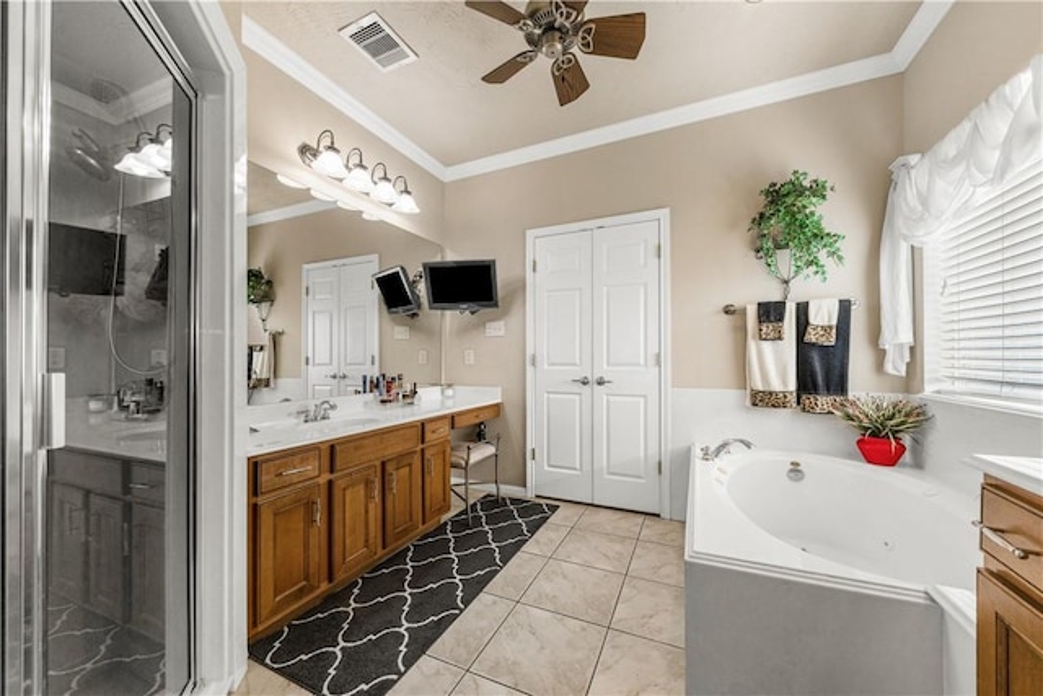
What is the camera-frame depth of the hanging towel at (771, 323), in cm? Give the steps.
Edge pixels: (771, 301), (771, 341)
True span across the view ≈ 24.4 cm
Span in the image = 341 - 301 = 40 px
Focal length ≈ 380 px
Depth = focal length · true span / span in the image = 380 · 24.4 / 40 = 231.8 cm
